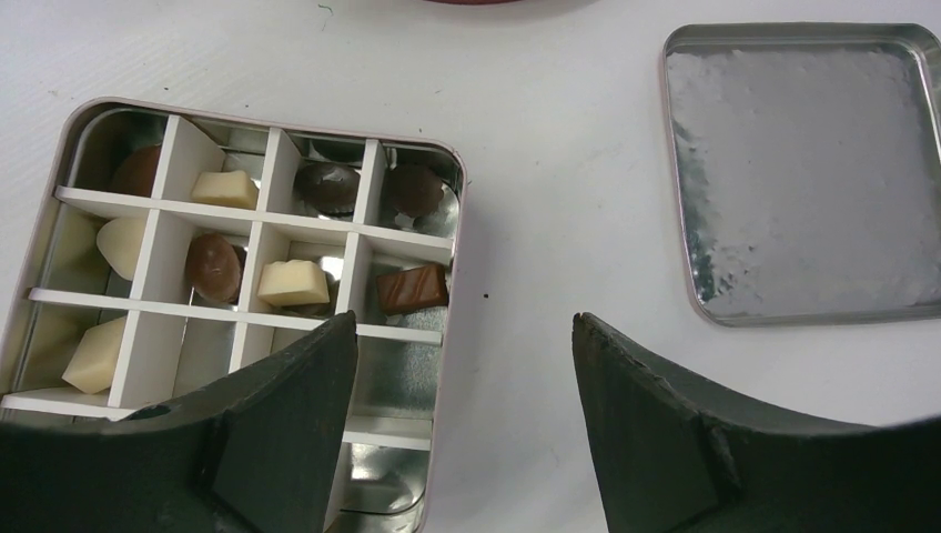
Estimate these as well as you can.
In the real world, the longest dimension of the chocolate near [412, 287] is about 3.5 centimeters.
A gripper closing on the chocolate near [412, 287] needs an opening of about 2.1 centimeters.
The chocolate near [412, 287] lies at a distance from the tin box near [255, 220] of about 7.8 centimeters.
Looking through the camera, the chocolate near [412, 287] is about 24.0 centimeters away.
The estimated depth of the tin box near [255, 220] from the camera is 21.5 centimeters.
